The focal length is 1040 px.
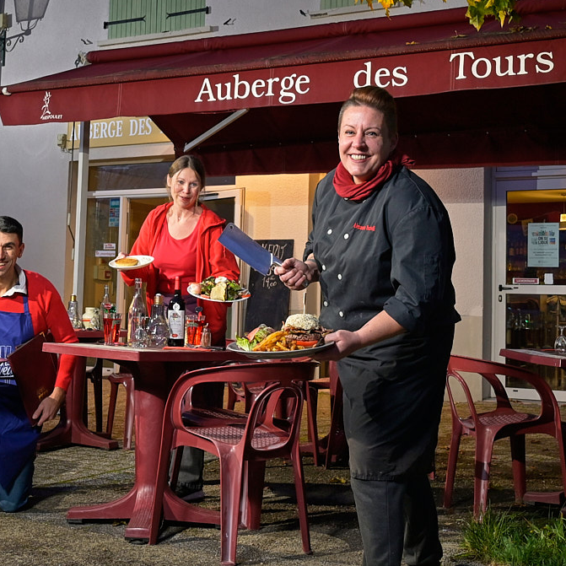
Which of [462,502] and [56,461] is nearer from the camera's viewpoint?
[462,502]

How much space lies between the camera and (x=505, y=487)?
20.7 ft

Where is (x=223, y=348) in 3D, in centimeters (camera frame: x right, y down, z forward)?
(-30, 33, 529)

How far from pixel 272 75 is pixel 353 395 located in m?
3.56

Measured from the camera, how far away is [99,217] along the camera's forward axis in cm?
1313

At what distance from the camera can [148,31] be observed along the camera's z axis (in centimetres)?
1275

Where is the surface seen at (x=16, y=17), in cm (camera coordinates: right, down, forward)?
(-359, -358, 1370)

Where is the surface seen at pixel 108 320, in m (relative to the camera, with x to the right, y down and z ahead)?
(-0.90, 0.19, 5.37)

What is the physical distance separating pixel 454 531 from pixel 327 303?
185 centimetres

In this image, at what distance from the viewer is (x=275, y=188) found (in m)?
11.8

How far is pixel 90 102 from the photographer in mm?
7431

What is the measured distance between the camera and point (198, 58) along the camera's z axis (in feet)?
25.2

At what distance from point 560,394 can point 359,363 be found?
7772 millimetres

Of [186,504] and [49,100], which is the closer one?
[186,504]

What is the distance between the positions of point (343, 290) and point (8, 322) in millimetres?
2424

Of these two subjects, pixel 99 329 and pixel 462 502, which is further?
pixel 99 329

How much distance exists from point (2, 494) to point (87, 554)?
3.29ft

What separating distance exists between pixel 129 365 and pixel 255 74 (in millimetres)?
2312

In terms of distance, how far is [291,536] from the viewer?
16.4 feet

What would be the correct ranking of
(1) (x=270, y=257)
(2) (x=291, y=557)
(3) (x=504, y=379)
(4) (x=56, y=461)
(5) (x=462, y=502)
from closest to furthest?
(1) (x=270, y=257), (2) (x=291, y=557), (5) (x=462, y=502), (4) (x=56, y=461), (3) (x=504, y=379)

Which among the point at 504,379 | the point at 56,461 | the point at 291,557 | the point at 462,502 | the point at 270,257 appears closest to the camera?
the point at 270,257

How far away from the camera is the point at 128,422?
7.24 meters

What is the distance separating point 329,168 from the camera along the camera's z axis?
840 centimetres
